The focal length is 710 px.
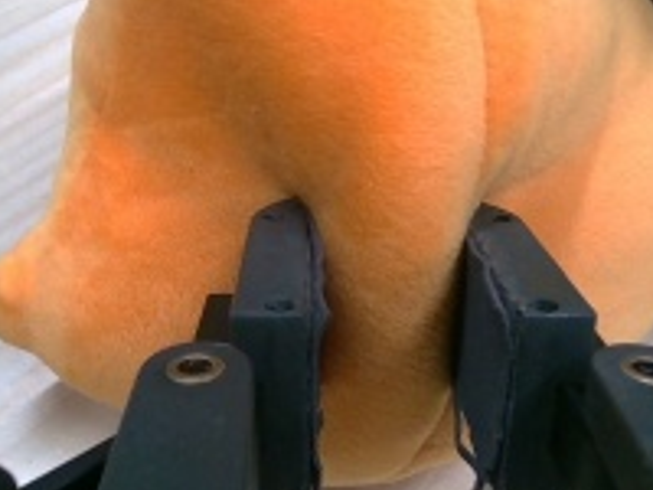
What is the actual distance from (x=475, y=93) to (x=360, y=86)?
15 millimetres

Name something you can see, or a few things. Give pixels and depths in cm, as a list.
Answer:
- soft orange plush toy (396, 80): 8.7 cm

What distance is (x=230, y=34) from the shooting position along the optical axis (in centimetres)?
9.0

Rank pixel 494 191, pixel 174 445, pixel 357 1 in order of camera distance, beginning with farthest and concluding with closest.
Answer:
1. pixel 494 191
2. pixel 357 1
3. pixel 174 445

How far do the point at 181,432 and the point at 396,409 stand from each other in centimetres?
4.5

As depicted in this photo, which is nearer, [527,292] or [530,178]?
[527,292]

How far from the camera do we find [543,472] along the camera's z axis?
3.01 inches

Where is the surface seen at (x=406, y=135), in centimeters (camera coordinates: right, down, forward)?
(1.0, -1.4, 8.7)

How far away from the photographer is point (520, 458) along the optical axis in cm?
7.6

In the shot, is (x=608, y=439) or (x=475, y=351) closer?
(x=608, y=439)

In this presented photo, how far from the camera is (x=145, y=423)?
62mm

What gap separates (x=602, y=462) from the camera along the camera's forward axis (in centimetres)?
6.9

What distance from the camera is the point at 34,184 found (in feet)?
0.627

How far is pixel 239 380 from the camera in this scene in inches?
2.65

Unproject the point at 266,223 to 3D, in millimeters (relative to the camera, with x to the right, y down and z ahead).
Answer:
(-8, -3, 94)

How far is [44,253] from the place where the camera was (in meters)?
0.119

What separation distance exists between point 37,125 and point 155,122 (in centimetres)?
12.1

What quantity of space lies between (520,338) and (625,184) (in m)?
0.061
